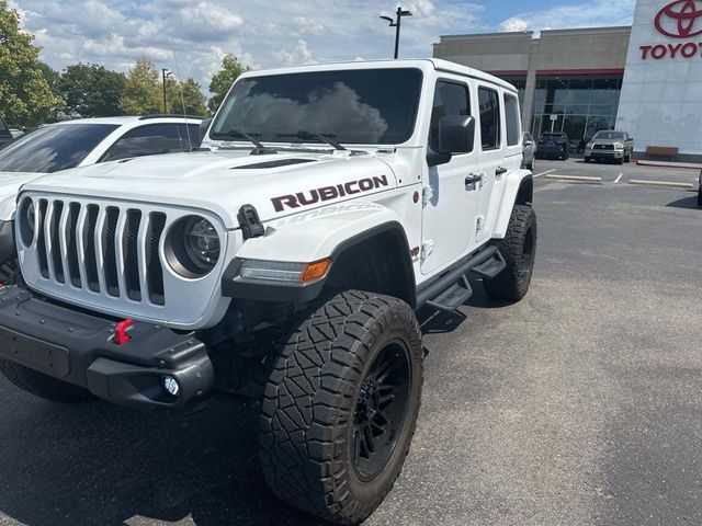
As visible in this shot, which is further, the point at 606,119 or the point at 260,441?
the point at 606,119

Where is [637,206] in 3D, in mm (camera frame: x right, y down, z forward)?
(6761, -1332, 12680)

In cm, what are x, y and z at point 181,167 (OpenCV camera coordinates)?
(-84, -48, 267)

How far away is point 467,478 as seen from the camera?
8.81ft

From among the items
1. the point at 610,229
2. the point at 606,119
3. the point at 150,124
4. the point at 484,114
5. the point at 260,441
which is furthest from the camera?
the point at 606,119

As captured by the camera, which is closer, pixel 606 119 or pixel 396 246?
pixel 396 246

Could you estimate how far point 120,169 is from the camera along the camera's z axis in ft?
8.96

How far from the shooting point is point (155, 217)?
217 centimetres

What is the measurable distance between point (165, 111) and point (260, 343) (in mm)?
4659

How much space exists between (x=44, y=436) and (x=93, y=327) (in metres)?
1.25

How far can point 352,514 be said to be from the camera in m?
2.20

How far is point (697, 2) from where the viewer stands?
3027 centimetres

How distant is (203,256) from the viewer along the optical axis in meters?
2.18

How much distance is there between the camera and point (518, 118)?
552cm

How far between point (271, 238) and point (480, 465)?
165cm

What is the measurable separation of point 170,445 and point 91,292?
41.9 inches

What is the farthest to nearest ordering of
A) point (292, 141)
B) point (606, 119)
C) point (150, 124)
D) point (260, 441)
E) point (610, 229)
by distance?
1. point (606, 119)
2. point (610, 229)
3. point (150, 124)
4. point (292, 141)
5. point (260, 441)

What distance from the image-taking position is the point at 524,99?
128ft

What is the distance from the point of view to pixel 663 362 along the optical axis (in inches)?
162

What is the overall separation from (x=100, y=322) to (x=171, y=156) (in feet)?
4.53

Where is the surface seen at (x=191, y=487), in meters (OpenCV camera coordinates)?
(-0.77, 1.08, 2.60)

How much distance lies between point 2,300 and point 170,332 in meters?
0.98
